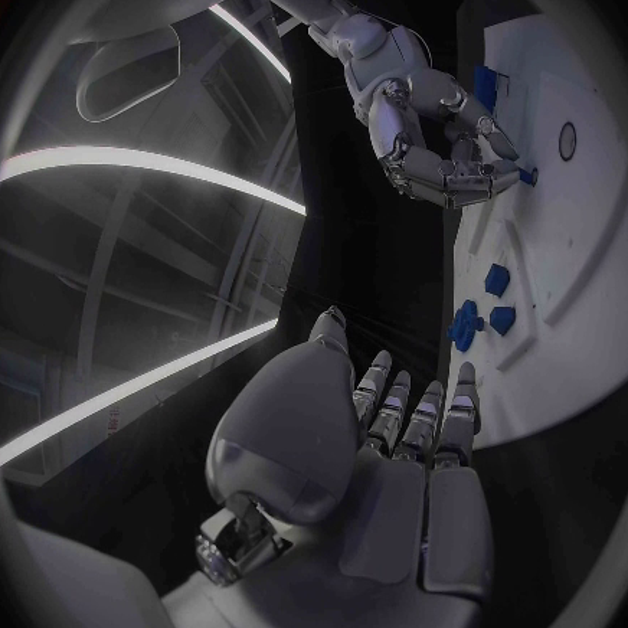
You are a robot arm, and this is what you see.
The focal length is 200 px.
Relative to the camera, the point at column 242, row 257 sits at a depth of 232.5 cm.
